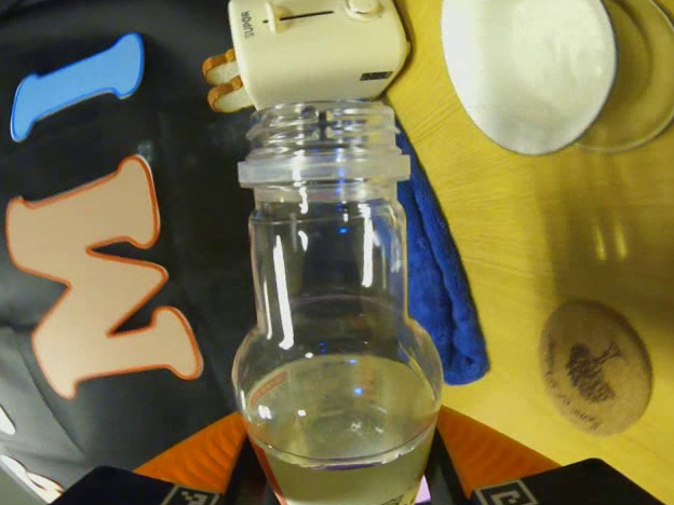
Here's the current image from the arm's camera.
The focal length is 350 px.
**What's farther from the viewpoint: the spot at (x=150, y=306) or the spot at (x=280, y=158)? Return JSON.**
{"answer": "spot at (x=150, y=306)"}

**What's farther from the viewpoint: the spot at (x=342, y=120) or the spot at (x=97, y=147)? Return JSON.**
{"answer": "spot at (x=97, y=147)"}

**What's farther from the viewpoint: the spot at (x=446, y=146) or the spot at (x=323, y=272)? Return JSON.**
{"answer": "spot at (x=446, y=146)"}

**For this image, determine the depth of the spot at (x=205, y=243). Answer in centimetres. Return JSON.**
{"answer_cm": 45.5}

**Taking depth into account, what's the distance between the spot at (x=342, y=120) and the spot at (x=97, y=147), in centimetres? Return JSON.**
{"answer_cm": 51.9}

